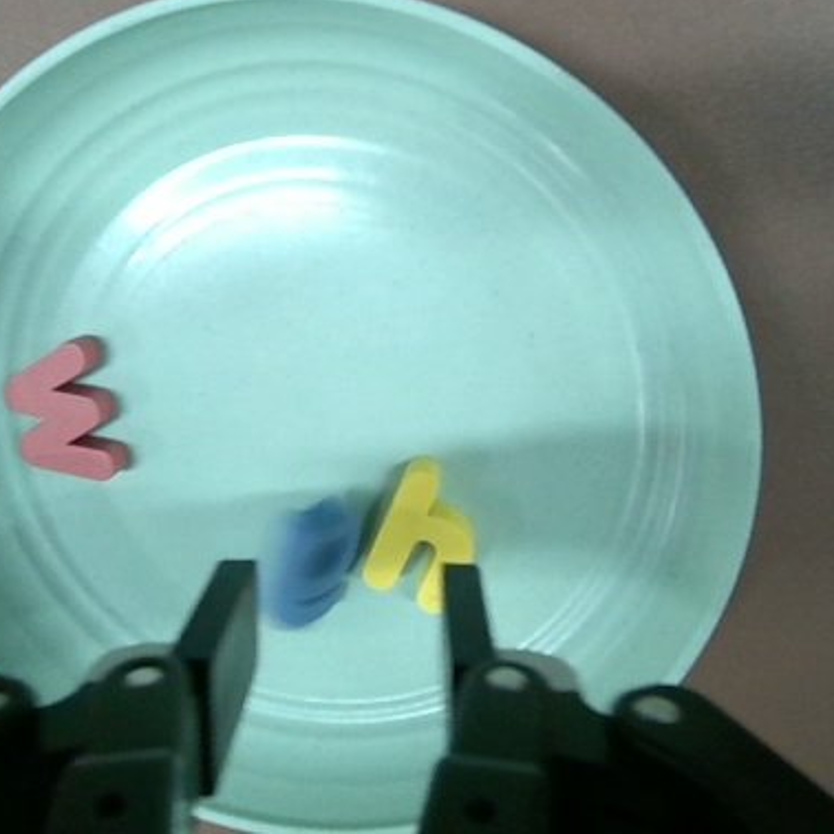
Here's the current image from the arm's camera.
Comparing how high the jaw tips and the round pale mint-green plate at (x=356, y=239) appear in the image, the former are lower.
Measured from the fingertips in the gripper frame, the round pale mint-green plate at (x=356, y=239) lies 0.000 m to the right, 0.076 m up and 0.042 m forward.
